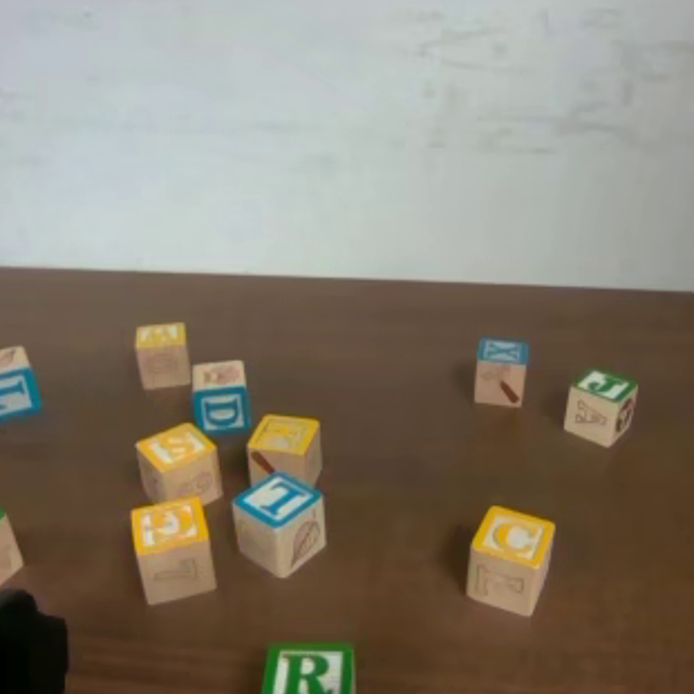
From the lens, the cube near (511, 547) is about 0.305 metres away.
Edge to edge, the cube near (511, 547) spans 0.031 metres.
